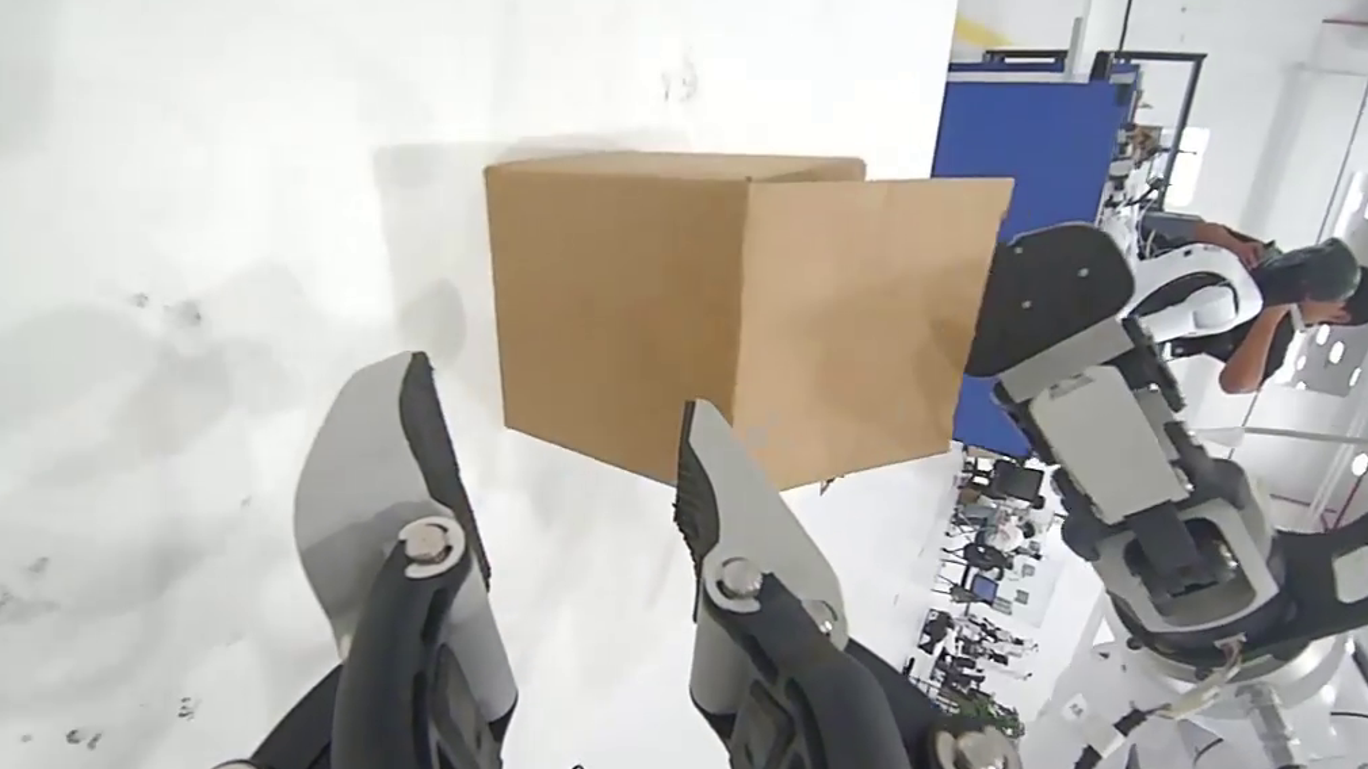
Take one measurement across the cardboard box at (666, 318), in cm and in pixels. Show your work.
Actual size: about 13.6 cm
Edge pixels: (496, 314), (971, 327)
Size in pixels = sqrt((971 - 496)^2 + (327 - 314)^2) = 475 px
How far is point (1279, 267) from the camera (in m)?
1.85
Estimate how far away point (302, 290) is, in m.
0.14
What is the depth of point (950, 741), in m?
0.07
